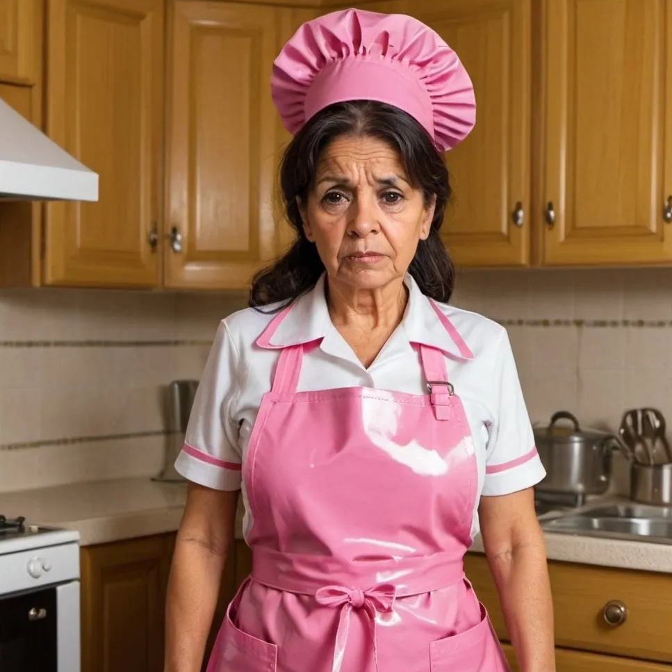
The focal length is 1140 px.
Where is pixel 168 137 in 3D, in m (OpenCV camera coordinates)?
(-0.45, -0.53, 3.04)

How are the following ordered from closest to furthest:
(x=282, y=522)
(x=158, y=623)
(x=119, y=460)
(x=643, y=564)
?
(x=282, y=522) → (x=643, y=564) → (x=158, y=623) → (x=119, y=460)

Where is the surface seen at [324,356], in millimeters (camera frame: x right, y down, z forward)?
(-16, 29, 1575)

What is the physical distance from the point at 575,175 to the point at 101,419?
1524 mm

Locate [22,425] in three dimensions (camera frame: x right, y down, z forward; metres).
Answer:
(-0.86, 0.25, 3.12)

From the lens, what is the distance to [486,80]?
2863mm

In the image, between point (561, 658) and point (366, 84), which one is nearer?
point (366, 84)

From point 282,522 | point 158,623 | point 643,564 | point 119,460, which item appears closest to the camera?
point 282,522

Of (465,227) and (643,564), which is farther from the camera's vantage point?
(465,227)

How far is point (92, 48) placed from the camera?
2877mm

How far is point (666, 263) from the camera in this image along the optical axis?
264cm

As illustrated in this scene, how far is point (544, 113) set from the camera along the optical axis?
2.78 meters

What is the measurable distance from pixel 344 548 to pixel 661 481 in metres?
1.53

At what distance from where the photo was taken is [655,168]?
2649 millimetres

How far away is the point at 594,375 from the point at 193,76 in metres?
1.34

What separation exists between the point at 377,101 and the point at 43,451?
1971mm

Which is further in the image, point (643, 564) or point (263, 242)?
point (263, 242)

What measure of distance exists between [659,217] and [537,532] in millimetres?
1313

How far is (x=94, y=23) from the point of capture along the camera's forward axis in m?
2.88

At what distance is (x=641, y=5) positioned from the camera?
2.66m

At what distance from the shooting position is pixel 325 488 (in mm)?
1487

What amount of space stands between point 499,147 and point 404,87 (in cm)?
136

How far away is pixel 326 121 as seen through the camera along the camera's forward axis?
4.98ft
